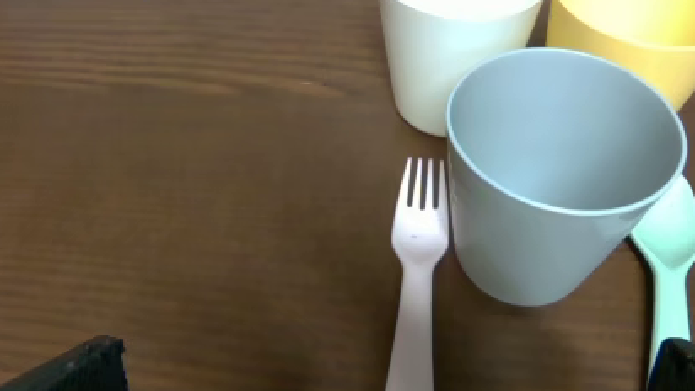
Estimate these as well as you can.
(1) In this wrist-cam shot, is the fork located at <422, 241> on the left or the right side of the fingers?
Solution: right
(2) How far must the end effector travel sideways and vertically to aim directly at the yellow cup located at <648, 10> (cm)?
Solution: 12.7 to the right; 2.8 up
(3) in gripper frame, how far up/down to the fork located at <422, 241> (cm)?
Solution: 6.2 down
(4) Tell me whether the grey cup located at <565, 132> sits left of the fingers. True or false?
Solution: false
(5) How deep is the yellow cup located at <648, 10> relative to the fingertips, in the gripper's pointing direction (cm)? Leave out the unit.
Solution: 19.5
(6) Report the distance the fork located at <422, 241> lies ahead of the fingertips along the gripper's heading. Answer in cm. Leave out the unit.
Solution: 13.5
